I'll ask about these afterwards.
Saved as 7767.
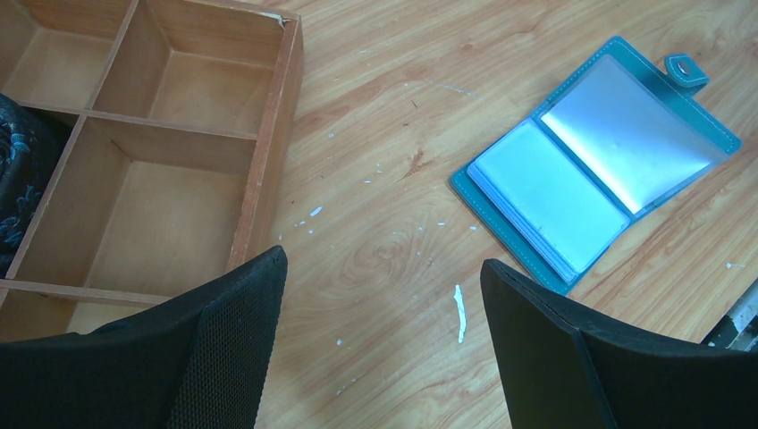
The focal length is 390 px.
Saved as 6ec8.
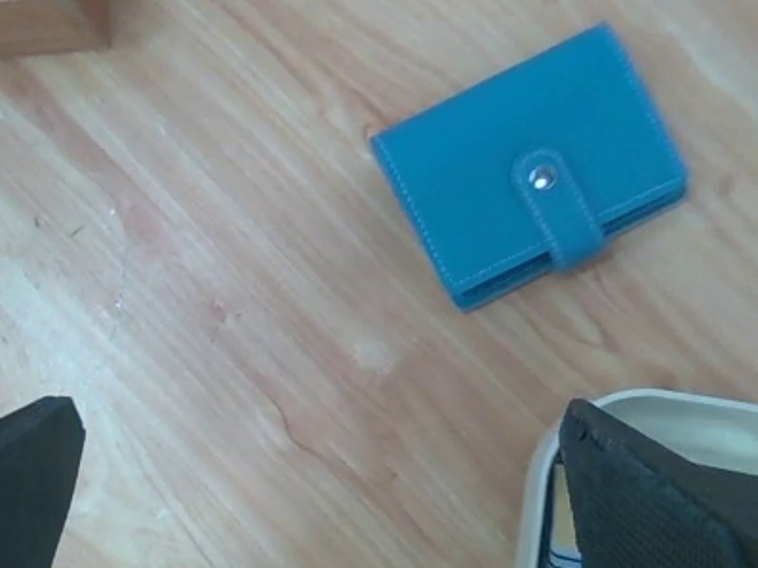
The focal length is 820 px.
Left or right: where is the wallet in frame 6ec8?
Right.

